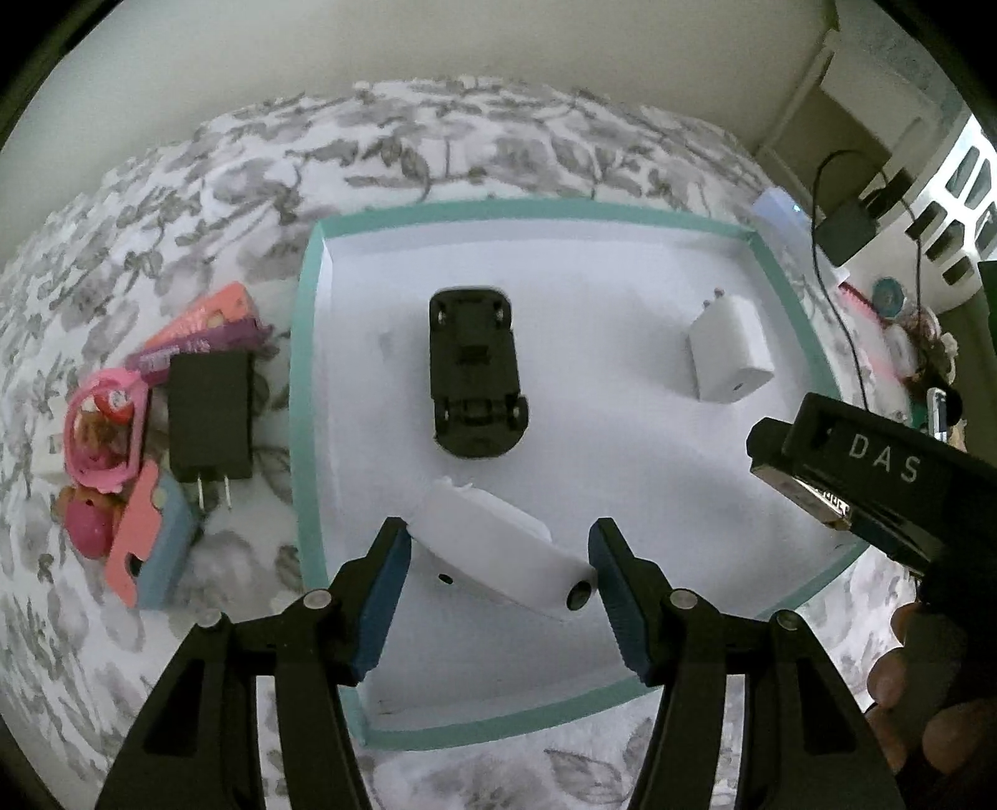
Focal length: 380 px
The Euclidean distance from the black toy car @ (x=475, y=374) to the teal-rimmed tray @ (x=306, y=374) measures 3 inches.
